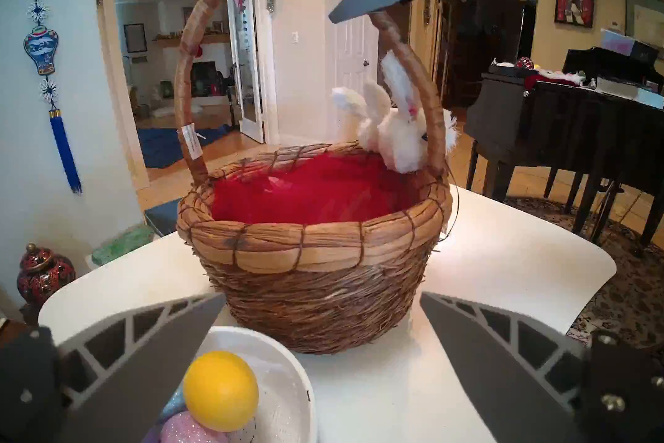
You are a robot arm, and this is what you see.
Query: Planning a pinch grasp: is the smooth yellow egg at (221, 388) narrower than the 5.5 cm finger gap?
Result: yes
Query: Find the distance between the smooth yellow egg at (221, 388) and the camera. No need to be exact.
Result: 0.15 m or so.
